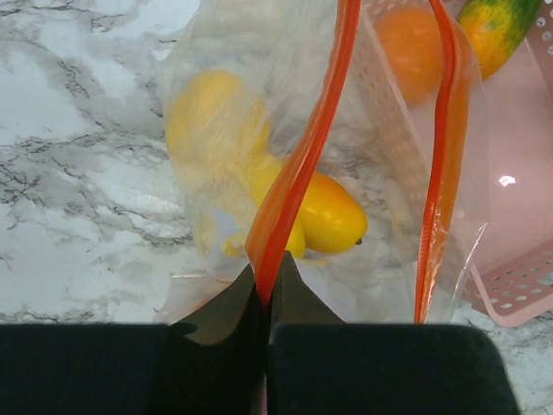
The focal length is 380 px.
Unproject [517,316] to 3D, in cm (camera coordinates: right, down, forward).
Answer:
(18.8, 8.5, 28.2)

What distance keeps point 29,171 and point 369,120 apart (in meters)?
0.314

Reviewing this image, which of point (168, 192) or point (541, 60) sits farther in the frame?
point (541, 60)

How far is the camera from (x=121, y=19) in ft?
1.136

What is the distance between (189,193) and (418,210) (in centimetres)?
21.5

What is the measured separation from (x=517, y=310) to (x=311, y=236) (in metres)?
0.171

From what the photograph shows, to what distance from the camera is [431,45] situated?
307 millimetres

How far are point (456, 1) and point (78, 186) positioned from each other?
398 mm

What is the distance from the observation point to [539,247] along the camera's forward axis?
36.8 cm

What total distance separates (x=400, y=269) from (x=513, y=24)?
0.781 feet

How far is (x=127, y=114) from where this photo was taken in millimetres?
344

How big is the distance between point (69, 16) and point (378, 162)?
1.030 ft

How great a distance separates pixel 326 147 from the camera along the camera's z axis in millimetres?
358

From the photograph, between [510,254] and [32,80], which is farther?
[510,254]

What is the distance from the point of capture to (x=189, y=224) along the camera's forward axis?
345mm

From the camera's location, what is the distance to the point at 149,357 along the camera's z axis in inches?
1.25

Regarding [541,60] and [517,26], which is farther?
[541,60]

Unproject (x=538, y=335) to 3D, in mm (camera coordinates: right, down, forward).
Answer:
(270, 131, 371)

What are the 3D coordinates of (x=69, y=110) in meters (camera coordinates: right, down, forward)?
(-0.185, -0.087, 0.340)

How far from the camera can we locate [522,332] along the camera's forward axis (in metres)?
0.370

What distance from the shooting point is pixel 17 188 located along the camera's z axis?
334mm
